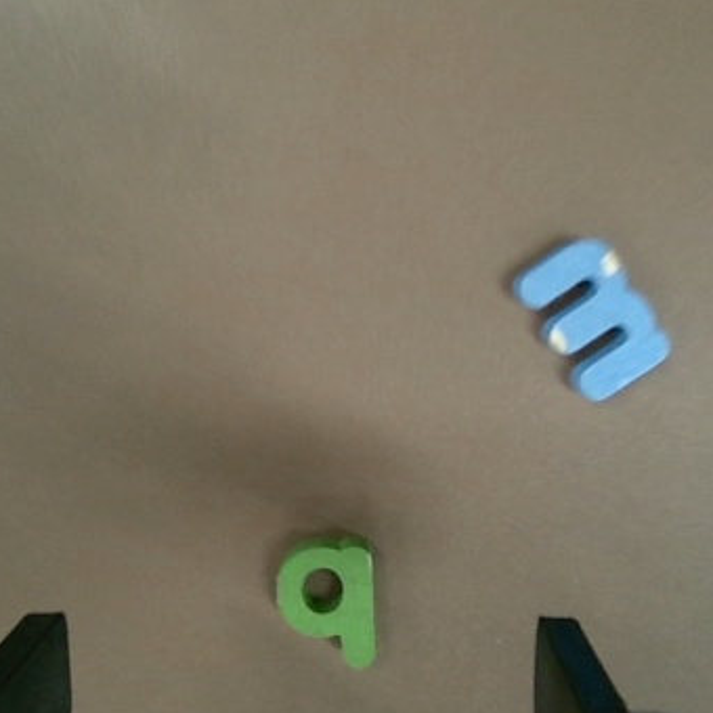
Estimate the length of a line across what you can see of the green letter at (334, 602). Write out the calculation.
Actual size ≈ 2.3 cm
Edges: (277, 602), (372, 602)
Size in pixels = 372 − 277 = 95 px
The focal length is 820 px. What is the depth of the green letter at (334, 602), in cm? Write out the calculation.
Distance = focal length × actual size / size in pixels = 820 × 2.3 / 95 = 19.9 cm
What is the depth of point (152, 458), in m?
0.203
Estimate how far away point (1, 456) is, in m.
0.202
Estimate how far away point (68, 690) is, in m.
0.152
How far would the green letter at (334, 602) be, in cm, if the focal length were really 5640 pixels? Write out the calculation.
Distance = focal length × actual size / size in pixels = 5640 × 2.3 / 95 = 136.5 cm
